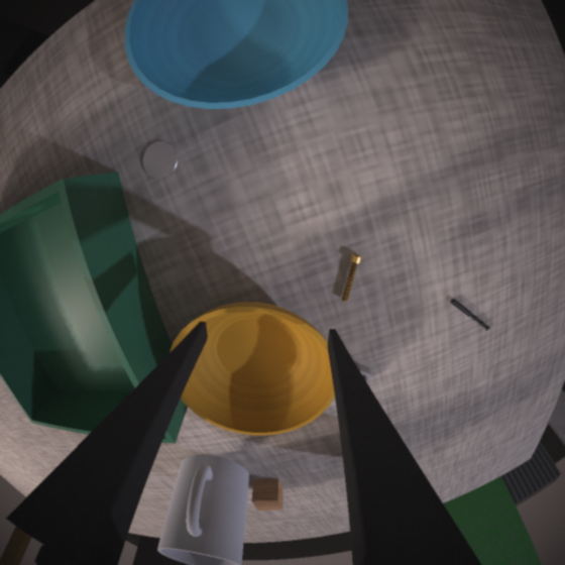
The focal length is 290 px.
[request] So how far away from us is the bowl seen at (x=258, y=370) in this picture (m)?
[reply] Roughly 0.195 m
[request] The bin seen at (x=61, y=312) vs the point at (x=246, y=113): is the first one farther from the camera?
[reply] Yes
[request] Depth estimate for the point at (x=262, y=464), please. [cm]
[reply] Roughly 25.0 cm
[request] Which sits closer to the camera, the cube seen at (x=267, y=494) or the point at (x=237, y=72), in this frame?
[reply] The point at (x=237, y=72)
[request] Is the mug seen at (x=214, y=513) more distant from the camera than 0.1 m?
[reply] Yes
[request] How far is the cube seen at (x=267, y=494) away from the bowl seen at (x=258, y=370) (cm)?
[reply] Roughly 16.8 cm
